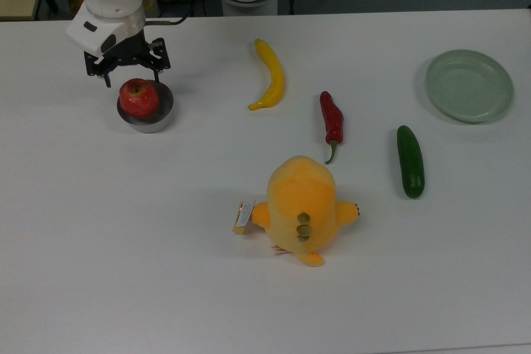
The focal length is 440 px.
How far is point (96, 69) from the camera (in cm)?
82.2
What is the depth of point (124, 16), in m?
0.68
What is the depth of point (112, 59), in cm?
80.0
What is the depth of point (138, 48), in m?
0.77
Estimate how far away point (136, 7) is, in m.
0.69
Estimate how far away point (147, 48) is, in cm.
80.2
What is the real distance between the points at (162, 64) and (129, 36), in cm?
11.4
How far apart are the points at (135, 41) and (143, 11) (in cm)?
5.6
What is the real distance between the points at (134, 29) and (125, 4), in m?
0.05
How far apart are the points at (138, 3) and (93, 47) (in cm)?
9.7
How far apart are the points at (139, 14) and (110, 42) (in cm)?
6.3
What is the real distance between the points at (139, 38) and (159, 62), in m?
0.10
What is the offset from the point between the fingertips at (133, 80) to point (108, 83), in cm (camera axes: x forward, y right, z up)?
-2.8, -3.9, -1.1
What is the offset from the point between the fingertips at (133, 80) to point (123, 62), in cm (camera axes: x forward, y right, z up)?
-7.0, 0.6, 1.9
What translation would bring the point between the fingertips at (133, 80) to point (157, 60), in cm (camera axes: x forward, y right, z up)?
-3.0, 5.7, 3.3
